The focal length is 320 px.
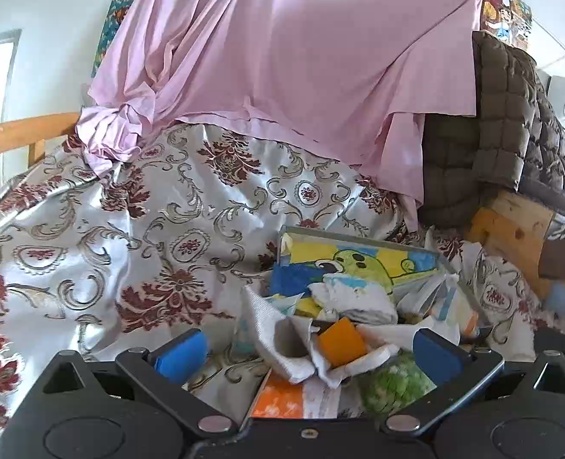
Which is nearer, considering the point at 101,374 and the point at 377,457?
the point at 377,457

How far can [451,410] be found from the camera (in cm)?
5.7

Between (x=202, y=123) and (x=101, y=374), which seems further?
(x=202, y=123)

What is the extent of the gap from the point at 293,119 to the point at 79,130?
2.166ft

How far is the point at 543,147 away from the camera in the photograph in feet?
2.329

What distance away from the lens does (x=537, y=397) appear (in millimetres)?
51

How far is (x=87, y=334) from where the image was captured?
260 mm

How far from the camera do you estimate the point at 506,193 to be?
69.3 cm

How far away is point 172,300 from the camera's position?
0.402 metres

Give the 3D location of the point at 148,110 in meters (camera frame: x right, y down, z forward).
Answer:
(-0.403, -0.359, 0.854)

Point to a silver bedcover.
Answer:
(156, 225)

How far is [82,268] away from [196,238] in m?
0.233

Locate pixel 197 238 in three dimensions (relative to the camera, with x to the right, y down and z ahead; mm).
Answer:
(-148, 14, 544)

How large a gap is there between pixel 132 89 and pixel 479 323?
114.7 cm

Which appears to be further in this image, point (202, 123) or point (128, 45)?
point (128, 45)

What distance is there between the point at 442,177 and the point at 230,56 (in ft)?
2.485

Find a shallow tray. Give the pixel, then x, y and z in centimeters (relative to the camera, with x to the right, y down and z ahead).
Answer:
(349, 238), at (13.4, 1.8, 63.4)

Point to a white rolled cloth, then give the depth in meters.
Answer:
[353,298], 0.435 meters

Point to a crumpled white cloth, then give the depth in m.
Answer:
[289, 345], 0.292 m

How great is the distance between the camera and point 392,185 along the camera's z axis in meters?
0.825

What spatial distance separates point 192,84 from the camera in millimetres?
938
